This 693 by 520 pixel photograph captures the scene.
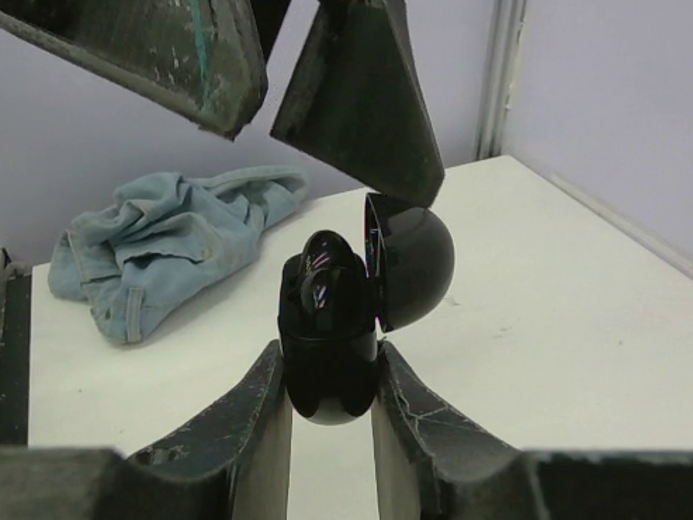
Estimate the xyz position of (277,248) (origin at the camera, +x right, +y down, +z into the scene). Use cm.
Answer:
(-8.6, -1.4, 68.5)

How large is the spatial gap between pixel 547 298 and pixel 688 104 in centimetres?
25.1

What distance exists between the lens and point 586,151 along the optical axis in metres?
0.74

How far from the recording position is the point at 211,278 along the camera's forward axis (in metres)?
0.60

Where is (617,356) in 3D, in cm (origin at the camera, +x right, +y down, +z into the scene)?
(26.4, 9.4, 52.8)

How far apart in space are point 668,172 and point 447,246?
24.79 inches

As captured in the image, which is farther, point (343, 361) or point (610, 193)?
point (610, 193)

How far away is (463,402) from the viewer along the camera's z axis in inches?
19.21

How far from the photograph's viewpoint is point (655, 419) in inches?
18.45

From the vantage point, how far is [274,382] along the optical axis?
4.38 inches

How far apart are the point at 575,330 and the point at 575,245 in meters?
0.16

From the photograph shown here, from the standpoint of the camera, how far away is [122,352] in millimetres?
548

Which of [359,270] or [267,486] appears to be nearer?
[267,486]

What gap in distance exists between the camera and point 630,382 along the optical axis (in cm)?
50.2

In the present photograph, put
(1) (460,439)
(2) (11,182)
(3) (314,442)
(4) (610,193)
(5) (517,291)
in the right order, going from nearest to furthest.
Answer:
(1) (460,439), (3) (314,442), (5) (517,291), (2) (11,182), (4) (610,193)

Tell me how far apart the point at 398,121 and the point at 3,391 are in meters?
0.52

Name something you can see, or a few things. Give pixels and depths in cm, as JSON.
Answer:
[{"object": "open black charging case", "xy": [343, 309], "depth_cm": 11.0}]

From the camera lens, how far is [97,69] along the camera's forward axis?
0.12m
